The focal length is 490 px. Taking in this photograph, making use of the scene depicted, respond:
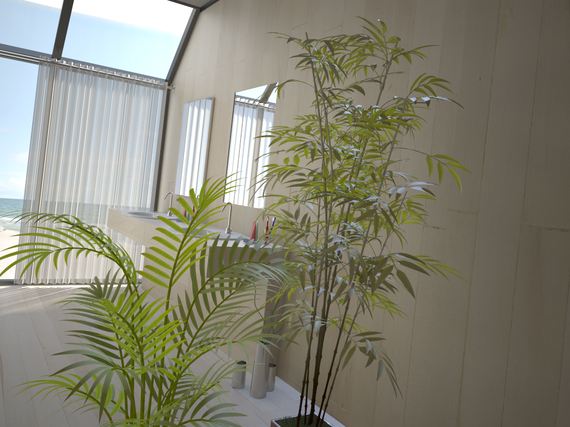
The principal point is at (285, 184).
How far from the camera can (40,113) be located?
14.6 feet

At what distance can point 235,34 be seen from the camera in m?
3.95

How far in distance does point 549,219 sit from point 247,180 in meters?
2.21

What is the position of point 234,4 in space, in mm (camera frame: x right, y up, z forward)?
(-412, 1472, 4029)

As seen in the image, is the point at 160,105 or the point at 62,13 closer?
the point at 62,13

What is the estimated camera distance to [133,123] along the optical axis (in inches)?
194

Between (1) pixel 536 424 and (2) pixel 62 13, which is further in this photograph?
(2) pixel 62 13

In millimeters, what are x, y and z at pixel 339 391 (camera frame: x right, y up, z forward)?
(277, -1046, 2486)

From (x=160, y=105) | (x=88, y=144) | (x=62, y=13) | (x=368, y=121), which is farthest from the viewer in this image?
(x=160, y=105)

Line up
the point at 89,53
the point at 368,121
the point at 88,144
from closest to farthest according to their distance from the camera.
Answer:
1. the point at 368,121
2. the point at 88,144
3. the point at 89,53

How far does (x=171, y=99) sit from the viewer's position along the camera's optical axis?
16.8ft

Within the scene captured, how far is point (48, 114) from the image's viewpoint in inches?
177

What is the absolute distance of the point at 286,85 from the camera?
322cm

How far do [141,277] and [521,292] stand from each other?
407 cm

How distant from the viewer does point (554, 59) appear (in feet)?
5.62

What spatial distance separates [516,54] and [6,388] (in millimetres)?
2765

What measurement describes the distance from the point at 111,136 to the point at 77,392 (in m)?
2.87

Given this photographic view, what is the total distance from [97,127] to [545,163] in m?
4.09

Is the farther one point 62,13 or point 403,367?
point 62,13

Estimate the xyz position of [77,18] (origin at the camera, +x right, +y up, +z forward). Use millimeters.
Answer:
(-5883, 4712, 13980)

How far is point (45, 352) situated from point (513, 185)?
274 cm

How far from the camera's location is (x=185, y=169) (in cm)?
454

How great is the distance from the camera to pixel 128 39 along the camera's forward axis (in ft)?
47.5
